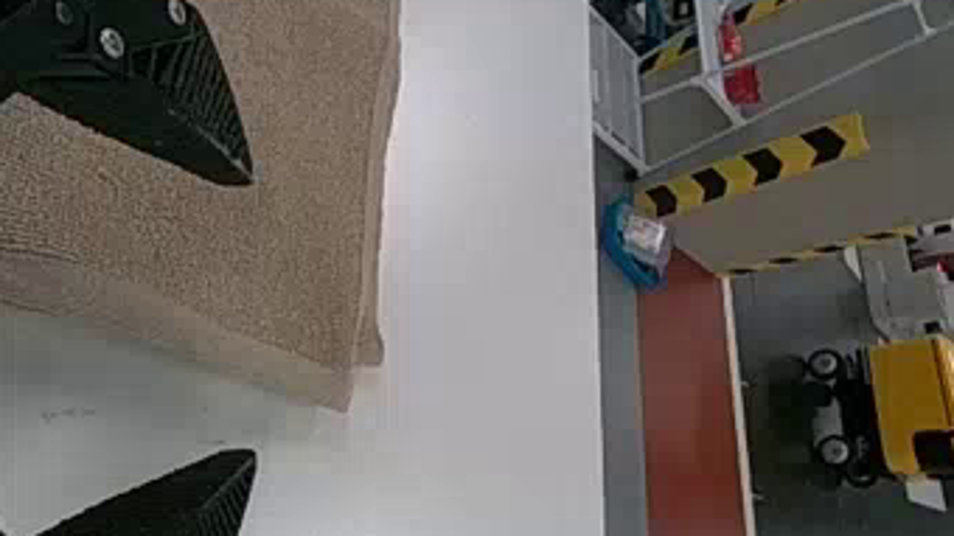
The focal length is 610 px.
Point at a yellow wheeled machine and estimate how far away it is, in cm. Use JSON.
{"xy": [896, 422], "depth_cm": 330.2}
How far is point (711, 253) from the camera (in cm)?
266.4
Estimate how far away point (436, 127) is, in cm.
36.7
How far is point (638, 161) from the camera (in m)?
2.315
